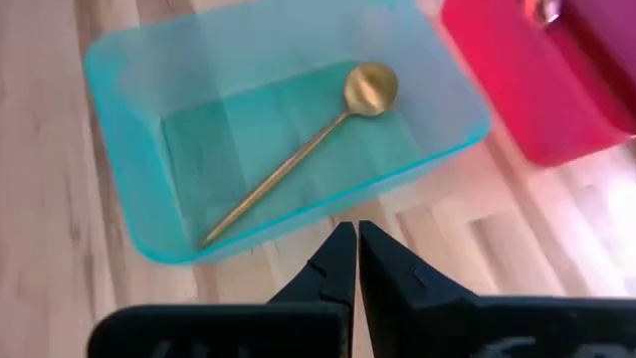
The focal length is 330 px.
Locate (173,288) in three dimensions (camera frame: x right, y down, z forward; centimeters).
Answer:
(-8.4, 6.4, 19.1)

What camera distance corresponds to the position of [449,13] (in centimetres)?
27.5

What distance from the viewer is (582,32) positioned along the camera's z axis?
286 millimetres

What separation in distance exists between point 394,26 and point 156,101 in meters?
0.16

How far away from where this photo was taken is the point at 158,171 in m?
0.21

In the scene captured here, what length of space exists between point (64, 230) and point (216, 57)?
0.14 meters

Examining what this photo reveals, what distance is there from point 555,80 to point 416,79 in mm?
84

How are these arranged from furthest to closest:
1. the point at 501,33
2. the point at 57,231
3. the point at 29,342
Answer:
the point at 501,33, the point at 57,231, the point at 29,342

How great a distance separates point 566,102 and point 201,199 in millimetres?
236

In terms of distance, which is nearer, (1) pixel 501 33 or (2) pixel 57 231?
(2) pixel 57 231

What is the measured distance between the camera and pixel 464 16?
258mm

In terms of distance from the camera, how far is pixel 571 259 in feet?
0.73

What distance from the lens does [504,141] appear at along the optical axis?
0.25 m

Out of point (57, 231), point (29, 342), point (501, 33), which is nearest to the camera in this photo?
point (29, 342)

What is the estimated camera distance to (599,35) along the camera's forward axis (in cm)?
27.6

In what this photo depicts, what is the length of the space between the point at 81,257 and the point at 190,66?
13.0cm

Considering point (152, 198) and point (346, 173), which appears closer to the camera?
point (152, 198)

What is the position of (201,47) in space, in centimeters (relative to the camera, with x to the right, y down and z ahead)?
(-7.0, -7.8, 19.7)

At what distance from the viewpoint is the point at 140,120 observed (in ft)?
0.68

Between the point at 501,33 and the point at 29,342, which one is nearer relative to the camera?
the point at 29,342

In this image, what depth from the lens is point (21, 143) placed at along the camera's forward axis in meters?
0.21

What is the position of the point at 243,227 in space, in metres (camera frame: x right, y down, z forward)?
(-0.047, 0.031, 0.207)

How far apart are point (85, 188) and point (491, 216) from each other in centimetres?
27.0
